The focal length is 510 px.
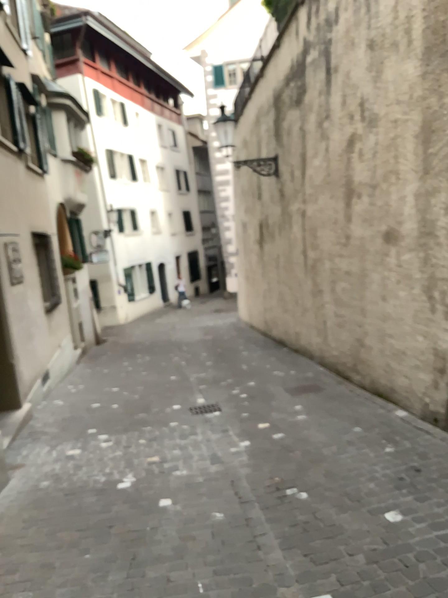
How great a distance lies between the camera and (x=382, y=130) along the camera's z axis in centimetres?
453

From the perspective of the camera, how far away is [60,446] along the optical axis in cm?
496

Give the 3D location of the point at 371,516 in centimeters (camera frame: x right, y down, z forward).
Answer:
(85, 128, 295)

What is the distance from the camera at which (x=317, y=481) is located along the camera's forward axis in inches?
139

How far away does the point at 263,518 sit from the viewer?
3.11 m

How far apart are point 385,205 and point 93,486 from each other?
3.44m

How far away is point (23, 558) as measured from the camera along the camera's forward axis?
2.89 m

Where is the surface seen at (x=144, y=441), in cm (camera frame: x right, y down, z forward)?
(-78, 141, 494)

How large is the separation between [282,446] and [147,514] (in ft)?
4.71

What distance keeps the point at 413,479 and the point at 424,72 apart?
10.0 feet

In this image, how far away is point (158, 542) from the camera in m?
2.96

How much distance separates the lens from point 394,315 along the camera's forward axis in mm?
4668

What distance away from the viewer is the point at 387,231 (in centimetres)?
462

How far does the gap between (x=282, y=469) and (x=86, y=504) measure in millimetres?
1448

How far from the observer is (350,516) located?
2988 millimetres

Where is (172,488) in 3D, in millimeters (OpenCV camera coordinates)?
(-385, 1407, 3734)
